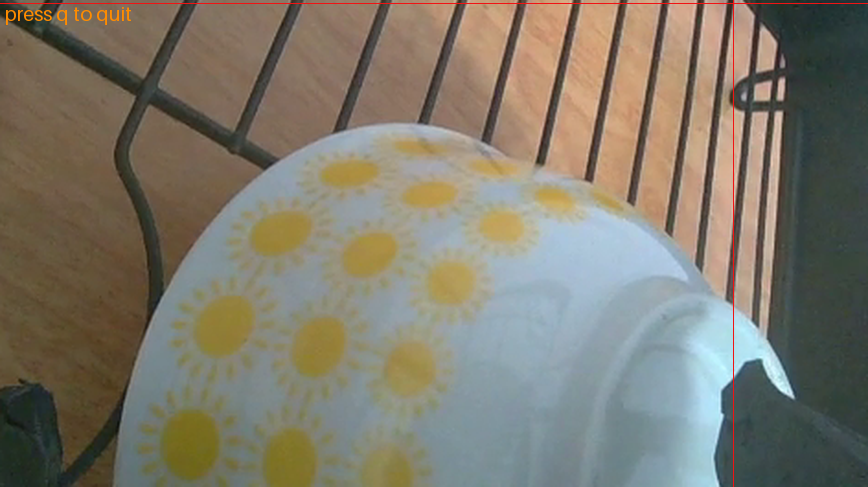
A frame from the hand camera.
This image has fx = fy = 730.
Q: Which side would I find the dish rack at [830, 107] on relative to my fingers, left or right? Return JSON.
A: {"value": "right"}
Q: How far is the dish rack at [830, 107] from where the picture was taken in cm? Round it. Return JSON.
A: {"value_cm": 26}
